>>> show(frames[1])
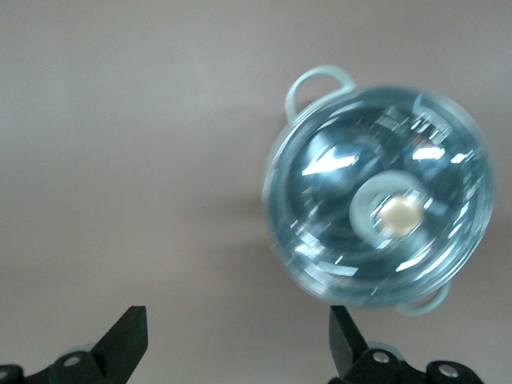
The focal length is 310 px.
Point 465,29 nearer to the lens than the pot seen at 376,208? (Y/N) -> N
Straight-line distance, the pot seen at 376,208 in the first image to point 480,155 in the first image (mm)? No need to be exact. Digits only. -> 139
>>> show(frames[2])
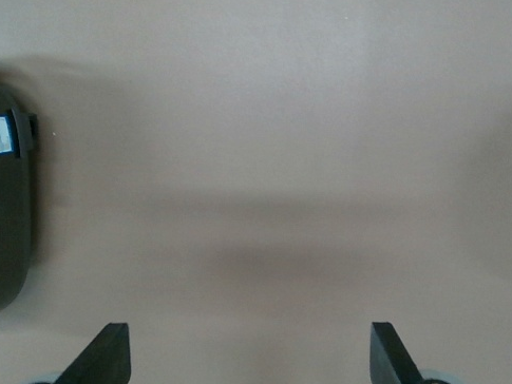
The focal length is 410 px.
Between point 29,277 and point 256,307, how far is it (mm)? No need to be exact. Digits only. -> 353
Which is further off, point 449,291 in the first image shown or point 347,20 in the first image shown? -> point 449,291 in the first image shown
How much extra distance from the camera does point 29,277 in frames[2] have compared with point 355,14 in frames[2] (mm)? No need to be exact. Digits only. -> 124
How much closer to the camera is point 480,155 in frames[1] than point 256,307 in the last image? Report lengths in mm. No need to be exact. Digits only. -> 301
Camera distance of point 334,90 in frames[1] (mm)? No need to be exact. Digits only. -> 436
